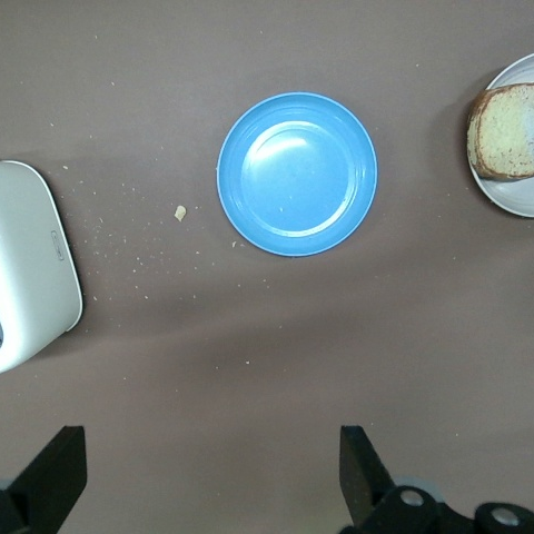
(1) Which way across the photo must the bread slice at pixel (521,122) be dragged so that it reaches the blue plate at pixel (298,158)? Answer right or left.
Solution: left
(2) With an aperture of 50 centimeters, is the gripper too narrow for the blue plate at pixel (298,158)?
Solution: nope
